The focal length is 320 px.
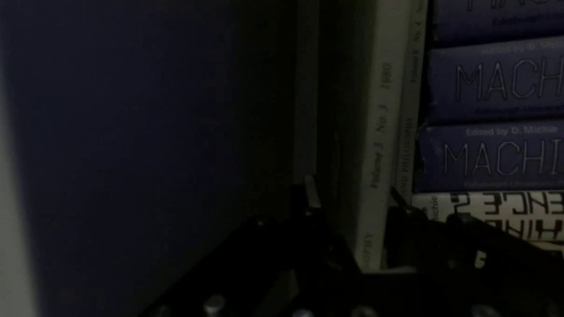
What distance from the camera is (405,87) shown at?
0.173 meters

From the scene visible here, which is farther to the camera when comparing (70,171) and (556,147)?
(556,147)

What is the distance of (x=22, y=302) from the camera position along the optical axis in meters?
0.070

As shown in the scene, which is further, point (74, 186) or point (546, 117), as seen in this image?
point (546, 117)

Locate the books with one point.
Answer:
(379, 130)

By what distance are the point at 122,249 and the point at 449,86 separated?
166 millimetres

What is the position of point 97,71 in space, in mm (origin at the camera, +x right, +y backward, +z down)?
(-47, -82, -23)

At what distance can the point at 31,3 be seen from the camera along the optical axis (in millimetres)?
64

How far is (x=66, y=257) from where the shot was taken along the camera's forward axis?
0.251 ft

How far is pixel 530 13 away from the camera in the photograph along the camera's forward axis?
0.150m

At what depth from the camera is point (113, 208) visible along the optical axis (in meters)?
0.090

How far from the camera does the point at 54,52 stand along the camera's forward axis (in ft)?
0.228

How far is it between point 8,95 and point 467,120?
18.7cm

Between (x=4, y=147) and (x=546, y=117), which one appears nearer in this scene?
(x=4, y=147)

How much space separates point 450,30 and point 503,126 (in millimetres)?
56

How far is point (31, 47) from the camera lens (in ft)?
0.212

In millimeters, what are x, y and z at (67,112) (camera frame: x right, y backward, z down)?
(-50, -74, -11)
